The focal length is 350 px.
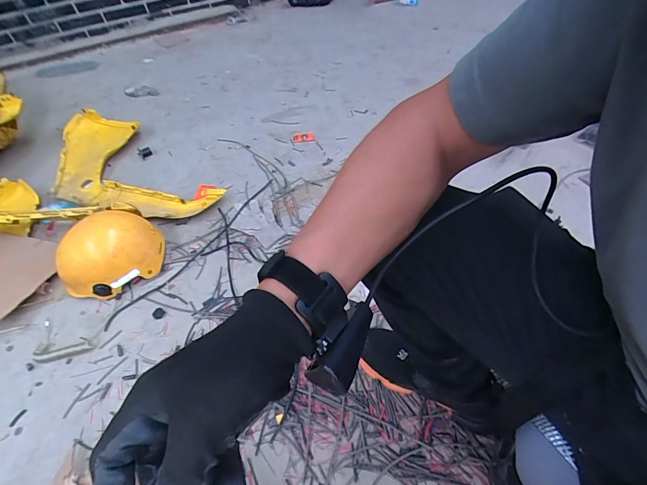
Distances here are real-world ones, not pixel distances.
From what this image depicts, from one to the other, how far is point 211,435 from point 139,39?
2.699 meters

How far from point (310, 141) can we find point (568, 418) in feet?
3.539

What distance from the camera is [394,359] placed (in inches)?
25.26

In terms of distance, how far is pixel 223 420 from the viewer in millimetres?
190

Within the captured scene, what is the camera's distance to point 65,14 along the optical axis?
1.962 m

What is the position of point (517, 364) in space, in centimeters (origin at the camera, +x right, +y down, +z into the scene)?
(20.2, 12.8, 36.7)

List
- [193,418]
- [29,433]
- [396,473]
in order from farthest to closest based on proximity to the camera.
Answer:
[29,433] > [396,473] > [193,418]

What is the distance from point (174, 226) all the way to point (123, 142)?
582mm

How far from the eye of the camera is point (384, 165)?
27.8 centimetres

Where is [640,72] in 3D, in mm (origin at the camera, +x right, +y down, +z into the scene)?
(172, -92, 190)

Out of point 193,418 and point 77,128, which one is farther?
point 77,128

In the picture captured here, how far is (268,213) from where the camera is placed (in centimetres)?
101.9

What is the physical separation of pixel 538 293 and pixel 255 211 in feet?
2.606

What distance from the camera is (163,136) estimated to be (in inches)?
53.66

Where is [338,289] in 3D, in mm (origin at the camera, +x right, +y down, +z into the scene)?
(10, 33, 246)

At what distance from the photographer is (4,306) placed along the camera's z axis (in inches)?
32.57

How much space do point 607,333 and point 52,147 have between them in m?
1.895

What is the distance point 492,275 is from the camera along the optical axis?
1.170 feet

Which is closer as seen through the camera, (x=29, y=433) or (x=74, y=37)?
(x=29, y=433)

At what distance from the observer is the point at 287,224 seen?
3.226ft

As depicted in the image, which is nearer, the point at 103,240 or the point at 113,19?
the point at 103,240

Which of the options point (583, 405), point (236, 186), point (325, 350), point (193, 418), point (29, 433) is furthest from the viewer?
point (236, 186)

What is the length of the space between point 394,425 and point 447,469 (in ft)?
0.340
